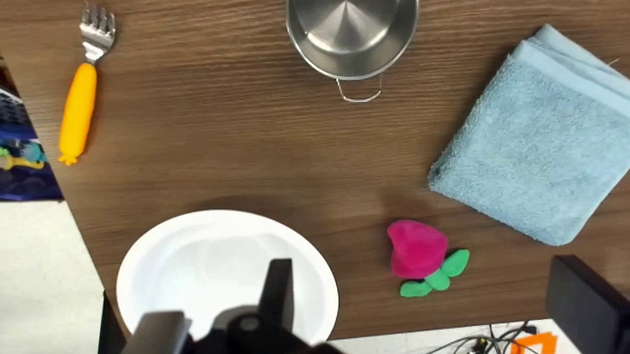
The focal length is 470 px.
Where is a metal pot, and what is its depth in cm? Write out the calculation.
Location: (352, 29)
Edge pixels: (293, 44), (408, 44)
Size in pixels = 408 − 293 = 115 px
Real size ≈ 9.2 cm
Depth = focal length × real size ÷ size in pixels = 470 × 9.2 ÷ 115 = 37.6 cm
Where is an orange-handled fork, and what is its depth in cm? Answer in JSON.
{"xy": [78, 109], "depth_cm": 41.2}
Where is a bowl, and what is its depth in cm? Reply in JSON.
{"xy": [206, 264], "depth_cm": 49.5}
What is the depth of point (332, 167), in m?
0.46
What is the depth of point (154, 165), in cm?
45.4
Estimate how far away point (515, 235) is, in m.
0.51
